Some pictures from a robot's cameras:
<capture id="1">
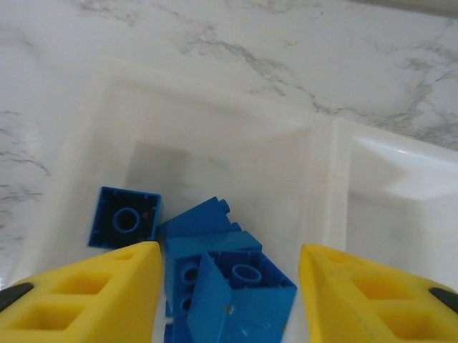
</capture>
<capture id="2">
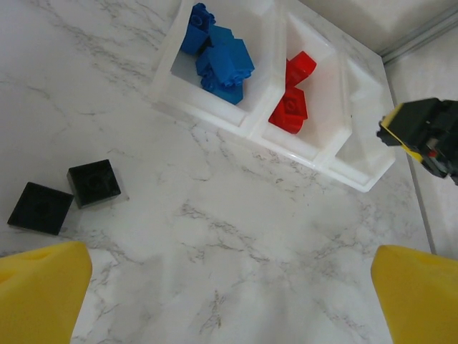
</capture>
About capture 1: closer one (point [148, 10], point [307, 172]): point [307, 172]
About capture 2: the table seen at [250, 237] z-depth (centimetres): 32.6
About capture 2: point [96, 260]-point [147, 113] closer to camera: point [96, 260]
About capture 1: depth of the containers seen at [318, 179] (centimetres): 13.4
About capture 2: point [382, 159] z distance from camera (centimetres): 42.6
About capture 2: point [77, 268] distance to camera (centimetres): 8.9
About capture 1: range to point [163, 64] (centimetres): 22.6
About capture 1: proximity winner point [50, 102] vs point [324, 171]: point [324, 171]
